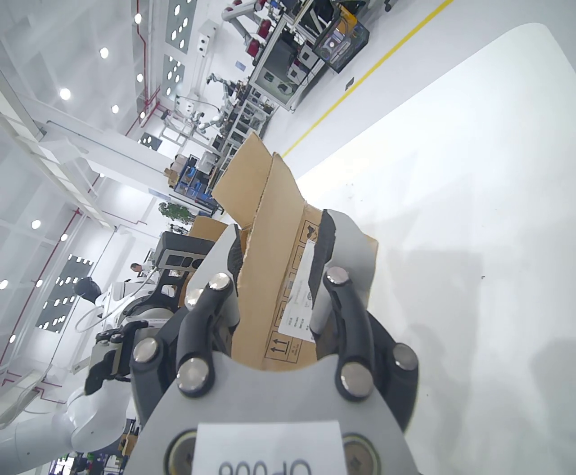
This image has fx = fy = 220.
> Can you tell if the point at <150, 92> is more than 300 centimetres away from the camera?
Yes
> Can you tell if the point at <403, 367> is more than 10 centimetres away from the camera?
No
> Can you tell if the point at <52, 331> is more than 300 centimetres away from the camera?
Yes
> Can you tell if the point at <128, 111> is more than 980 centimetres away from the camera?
No
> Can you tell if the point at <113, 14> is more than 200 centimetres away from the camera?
Yes
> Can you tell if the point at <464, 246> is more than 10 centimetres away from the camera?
Yes
